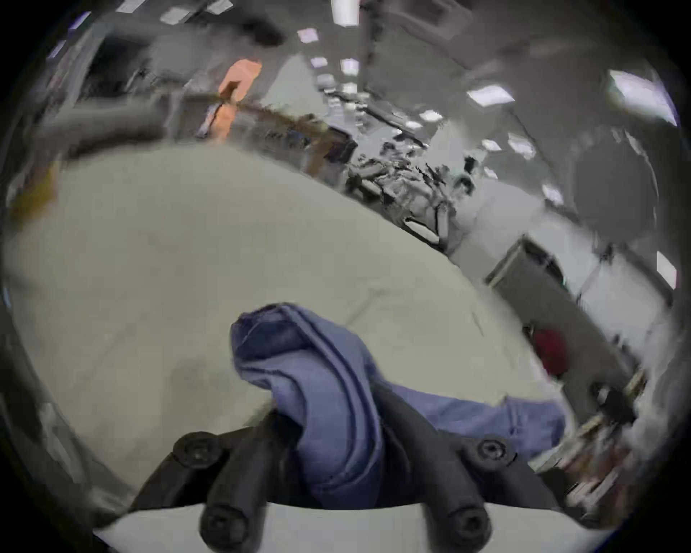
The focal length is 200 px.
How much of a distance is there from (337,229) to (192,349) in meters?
0.51

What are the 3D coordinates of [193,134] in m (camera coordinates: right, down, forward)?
(-1.860, -1.753, 1.625)

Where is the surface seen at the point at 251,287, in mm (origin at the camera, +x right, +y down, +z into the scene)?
(-133, 14, 268)

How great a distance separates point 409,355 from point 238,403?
26.2 cm

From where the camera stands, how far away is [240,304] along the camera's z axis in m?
0.24

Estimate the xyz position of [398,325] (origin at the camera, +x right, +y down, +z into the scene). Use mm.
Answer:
(98, 89, 365)

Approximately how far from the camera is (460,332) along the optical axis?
46.8 centimetres

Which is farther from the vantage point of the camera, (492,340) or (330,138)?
(330,138)

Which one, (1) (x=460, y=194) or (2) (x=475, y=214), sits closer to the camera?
(1) (x=460, y=194)

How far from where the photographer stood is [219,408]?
5.36 inches

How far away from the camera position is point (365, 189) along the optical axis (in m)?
3.52

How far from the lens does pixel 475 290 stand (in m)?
0.93

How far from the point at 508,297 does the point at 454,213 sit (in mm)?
1831

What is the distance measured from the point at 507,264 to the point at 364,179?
10.001ft

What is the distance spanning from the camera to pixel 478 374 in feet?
1.16

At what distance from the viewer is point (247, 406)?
15.3 cm

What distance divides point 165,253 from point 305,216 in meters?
0.39

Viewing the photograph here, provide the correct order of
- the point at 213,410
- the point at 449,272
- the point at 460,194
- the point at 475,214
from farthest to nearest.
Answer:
the point at 475,214 > the point at 460,194 > the point at 449,272 > the point at 213,410

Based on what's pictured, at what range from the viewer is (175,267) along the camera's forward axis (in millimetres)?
218

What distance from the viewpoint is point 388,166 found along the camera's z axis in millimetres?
3428

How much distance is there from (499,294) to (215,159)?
174.9 cm

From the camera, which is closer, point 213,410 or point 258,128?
point 213,410

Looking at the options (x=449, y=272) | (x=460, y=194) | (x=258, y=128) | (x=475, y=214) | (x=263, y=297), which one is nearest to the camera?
(x=263, y=297)
